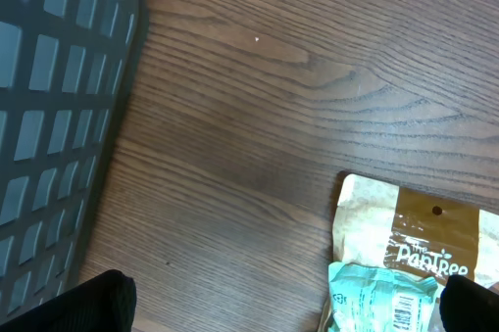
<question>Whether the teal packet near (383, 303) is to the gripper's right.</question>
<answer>yes</answer>
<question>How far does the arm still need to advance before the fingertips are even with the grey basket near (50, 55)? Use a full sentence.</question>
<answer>Measured along the approach axis, the fingertips are short of the grey basket near (50, 55) by 8.8 cm.</answer>
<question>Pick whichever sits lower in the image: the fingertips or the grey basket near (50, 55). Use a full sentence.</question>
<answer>In the image, the fingertips appear lower than the grey basket near (50, 55).</answer>
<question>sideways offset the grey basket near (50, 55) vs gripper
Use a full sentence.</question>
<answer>To line the gripper up with the grey basket near (50, 55), it needs to move 11.0 cm left.</answer>
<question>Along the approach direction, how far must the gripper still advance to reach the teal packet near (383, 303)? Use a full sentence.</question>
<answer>For the fingertips to be even with the teal packet near (383, 303), the arm must advance 10.0 cm.</answer>
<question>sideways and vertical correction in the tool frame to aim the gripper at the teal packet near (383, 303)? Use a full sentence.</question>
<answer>Aligning the claw with the teal packet near (383, 303) in the tool frame takes 7.5 cm right and 11.5 cm down.</answer>
